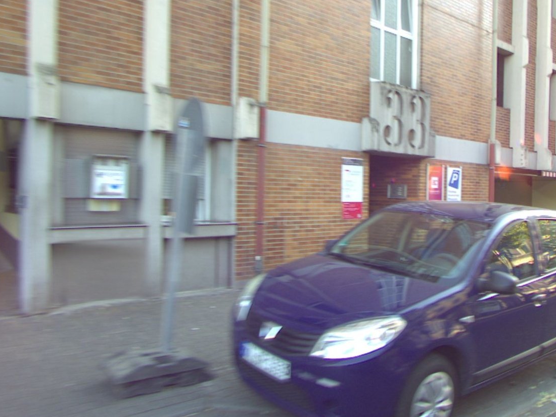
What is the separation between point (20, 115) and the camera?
5.50m

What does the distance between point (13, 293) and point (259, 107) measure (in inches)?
152

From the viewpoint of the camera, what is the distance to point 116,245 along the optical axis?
6.29 m

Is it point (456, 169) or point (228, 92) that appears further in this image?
point (456, 169)

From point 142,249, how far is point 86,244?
2.25 ft

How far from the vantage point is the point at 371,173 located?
10497 mm

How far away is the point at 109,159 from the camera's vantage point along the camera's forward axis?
6.06 m

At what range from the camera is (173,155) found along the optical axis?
693cm

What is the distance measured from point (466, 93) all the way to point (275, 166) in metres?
5.34

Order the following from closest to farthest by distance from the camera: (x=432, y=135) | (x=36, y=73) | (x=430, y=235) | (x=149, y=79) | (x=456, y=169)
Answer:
(x=430, y=235) → (x=36, y=73) → (x=149, y=79) → (x=432, y=135) → (x=456, y=169)

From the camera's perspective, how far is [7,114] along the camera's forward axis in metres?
5.44

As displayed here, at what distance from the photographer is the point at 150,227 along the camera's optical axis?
20.8 feet

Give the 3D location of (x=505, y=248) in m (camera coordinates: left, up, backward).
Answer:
(-2.13, -0.36, -4.60)

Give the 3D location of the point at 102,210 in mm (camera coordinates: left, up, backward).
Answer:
(2164, -22, -6310)

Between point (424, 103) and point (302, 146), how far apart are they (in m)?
3.00

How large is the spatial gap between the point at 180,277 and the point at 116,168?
1.65m

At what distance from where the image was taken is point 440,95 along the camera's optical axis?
32.7ft

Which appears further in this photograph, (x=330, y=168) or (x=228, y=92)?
(x=330, y=168)

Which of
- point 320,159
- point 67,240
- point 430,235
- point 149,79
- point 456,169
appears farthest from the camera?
point 456,169

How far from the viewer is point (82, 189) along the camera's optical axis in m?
6.13

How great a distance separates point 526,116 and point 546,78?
1.52m

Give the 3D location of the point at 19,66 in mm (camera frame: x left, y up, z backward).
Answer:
(2801, 1488, -5563)

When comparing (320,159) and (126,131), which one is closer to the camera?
(126,131)
